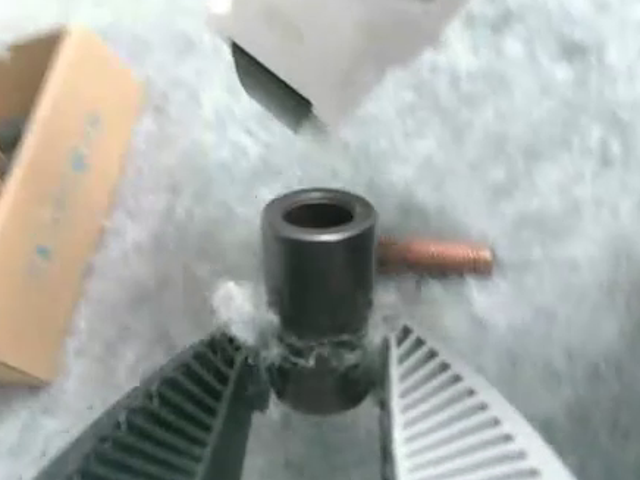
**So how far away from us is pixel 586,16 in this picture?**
~0.23 m

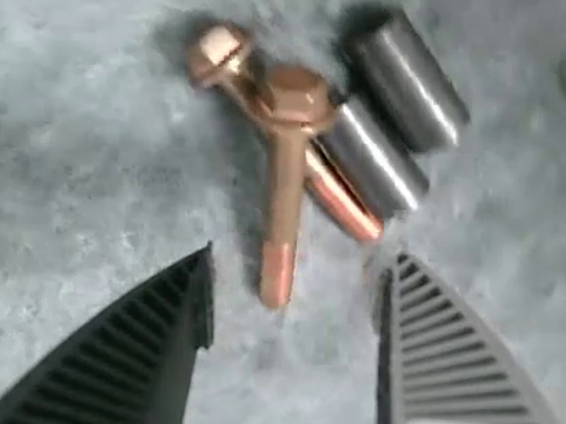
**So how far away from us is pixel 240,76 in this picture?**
~0.15 m

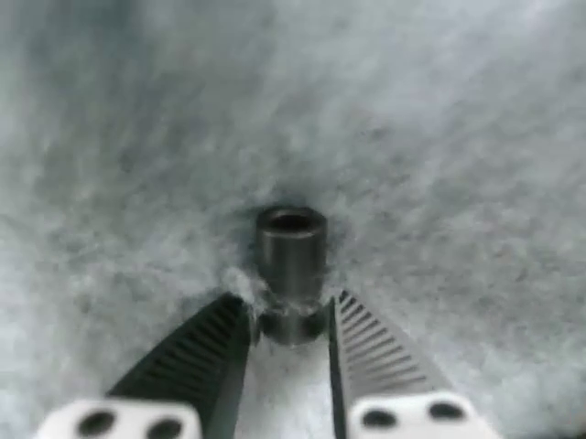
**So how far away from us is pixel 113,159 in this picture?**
~0.11 m

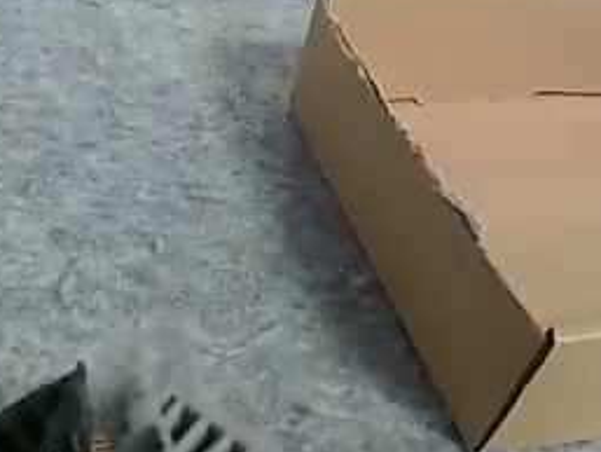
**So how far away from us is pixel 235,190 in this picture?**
~0.34 m

